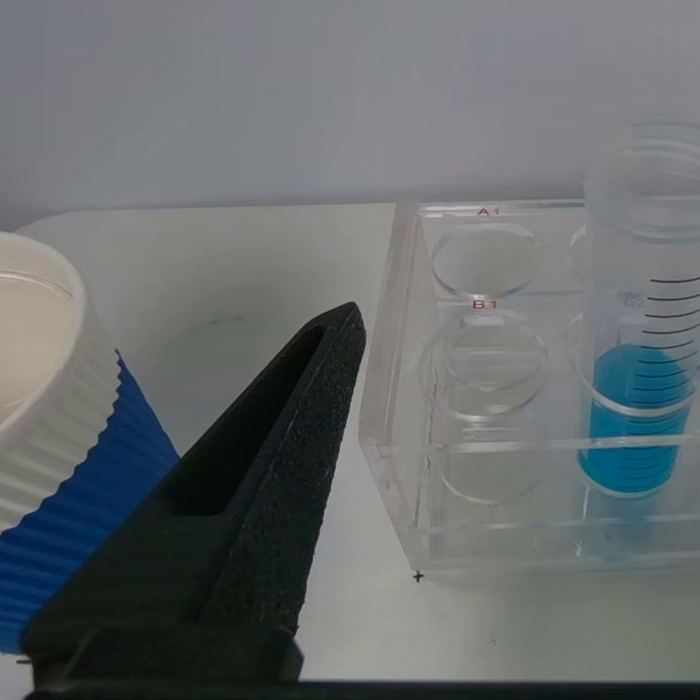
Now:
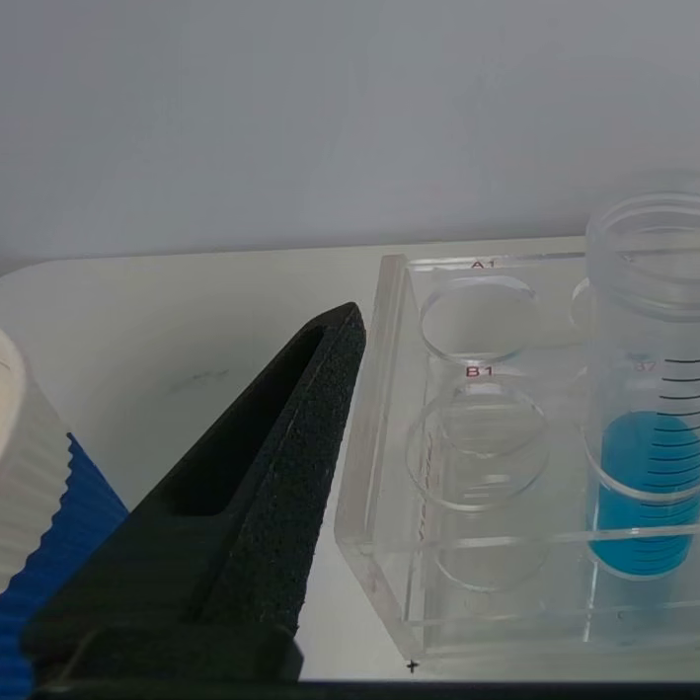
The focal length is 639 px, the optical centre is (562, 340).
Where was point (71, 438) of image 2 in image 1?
[119, 358]
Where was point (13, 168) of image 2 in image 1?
[38, 119]
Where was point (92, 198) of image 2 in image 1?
[112, 151]
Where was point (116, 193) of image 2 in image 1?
[135, 145]
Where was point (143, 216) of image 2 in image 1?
[161, 169]
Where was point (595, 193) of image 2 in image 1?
[594, 156]
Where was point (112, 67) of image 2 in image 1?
[135, 22]
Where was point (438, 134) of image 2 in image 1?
[445, 96]
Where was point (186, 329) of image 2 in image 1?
[202, 277]
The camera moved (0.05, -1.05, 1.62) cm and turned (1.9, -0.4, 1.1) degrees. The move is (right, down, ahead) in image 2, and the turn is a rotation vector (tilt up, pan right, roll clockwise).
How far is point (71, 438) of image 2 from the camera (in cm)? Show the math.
Same point in image 1: (119, 358)
Lens distortion: small
With the camera's turn undone = (119, 358) rotated by (-1.9, 0.4, -1.1) degrees = (125, 388)
Disparity in x = 125 - 71 = 54 px
Pixels from centre = 125 - 562 = -437 px
Depth = (focal length · move right - pixels from centre · move ahead) / disparity = (639 · 0.05 - (-437) · 1.62) / 54 = (31.95 - (-707.94)) / 54 = 739.89 / 54 = 13.7 cm
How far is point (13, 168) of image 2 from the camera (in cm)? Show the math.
Same point in image 1: (38, 119)
Lens distortion: too large to triangulate
Depth ≈ 25.4 cm
